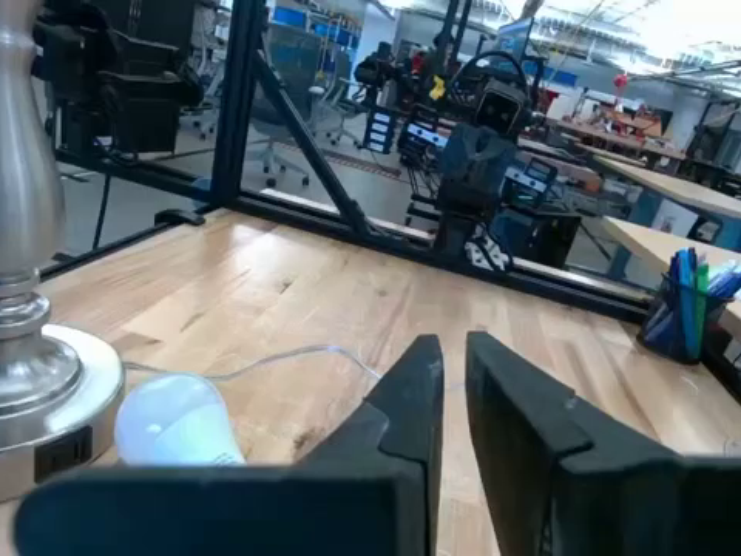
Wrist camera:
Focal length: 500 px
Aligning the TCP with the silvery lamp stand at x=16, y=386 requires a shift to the left.
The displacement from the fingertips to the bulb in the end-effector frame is 131 mm left, 117 mm down and 124 mm forward.
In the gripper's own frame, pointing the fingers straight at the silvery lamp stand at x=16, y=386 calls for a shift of 212 mm left and 91 mm down.
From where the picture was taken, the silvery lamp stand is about 260 mm away.
